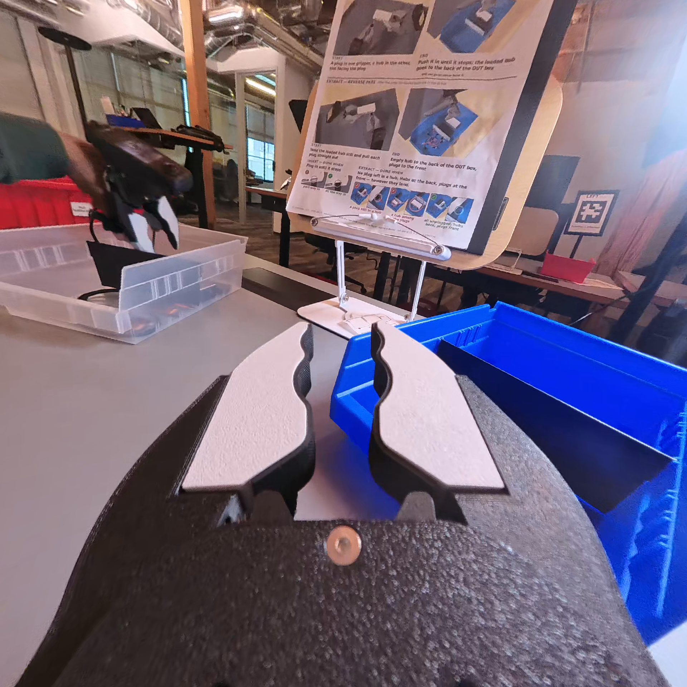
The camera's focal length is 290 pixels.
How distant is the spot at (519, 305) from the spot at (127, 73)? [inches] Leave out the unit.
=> 284.6
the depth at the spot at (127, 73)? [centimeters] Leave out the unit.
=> 494.1
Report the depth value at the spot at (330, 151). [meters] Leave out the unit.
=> 0.434
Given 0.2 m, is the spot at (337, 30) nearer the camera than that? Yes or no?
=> No.
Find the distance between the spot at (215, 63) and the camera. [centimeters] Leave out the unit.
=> 487.9
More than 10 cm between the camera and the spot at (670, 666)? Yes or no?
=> Yes.
